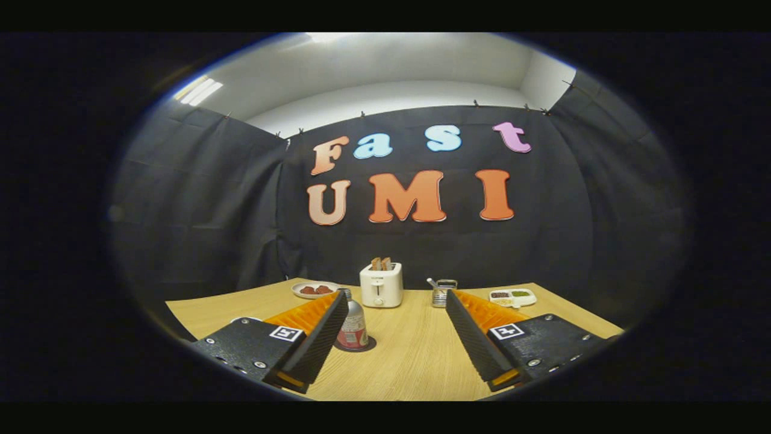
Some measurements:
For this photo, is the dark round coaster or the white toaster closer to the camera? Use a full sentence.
In the comparison between the dark round coaster and the white toaster, the closer to the camera is the dark round coaster.

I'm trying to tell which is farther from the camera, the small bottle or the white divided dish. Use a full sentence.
In this photo, of the small bottle and the white divided dish, the more distant one is the white divided dish.

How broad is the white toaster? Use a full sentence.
The white toaster measures 15.2 cm across.

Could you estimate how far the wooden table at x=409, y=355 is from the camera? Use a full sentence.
Along the camera's viewing axis, the wooden table is 36.1 cm out.

